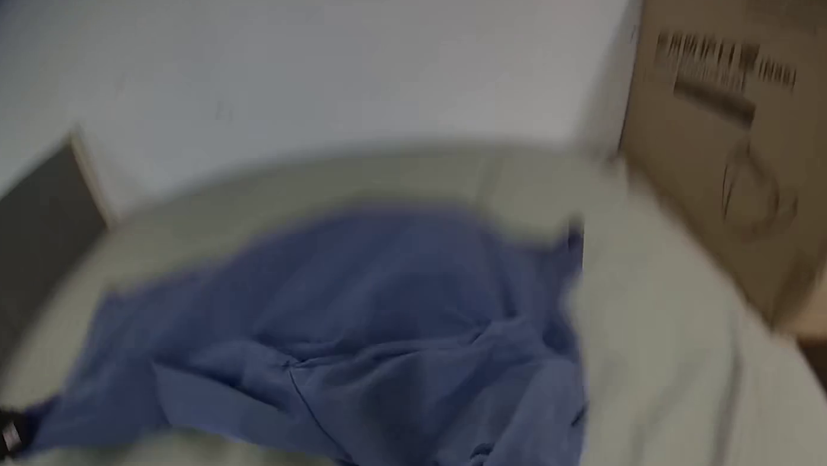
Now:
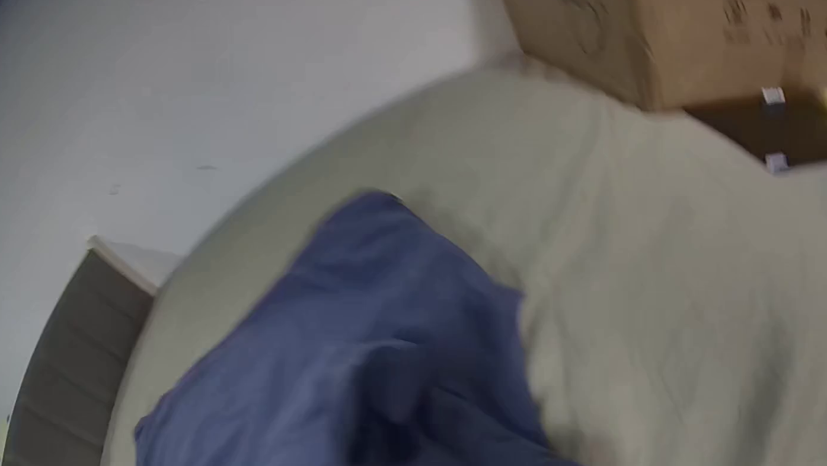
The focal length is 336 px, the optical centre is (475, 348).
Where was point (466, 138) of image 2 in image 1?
[586, 263]
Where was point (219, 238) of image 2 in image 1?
[193, 206]
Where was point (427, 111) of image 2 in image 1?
[515, 179]
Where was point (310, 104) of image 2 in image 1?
[369, 92]
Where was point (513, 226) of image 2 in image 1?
out of view
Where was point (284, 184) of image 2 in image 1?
[299, 177]
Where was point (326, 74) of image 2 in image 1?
[405, 67]
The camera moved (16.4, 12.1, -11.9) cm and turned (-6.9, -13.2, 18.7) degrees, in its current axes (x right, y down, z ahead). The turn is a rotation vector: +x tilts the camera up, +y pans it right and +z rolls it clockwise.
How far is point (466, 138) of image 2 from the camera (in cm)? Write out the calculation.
Match in image 1: (586, 263)
Lens distortion: too large to triangulate
Depth by eye ≈ 41.8 cm
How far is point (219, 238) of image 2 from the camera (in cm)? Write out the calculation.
Match in image 1: (193, 206)
Lens distortion: too large to triangulate
Depth by eye ≈ 69.4 cm
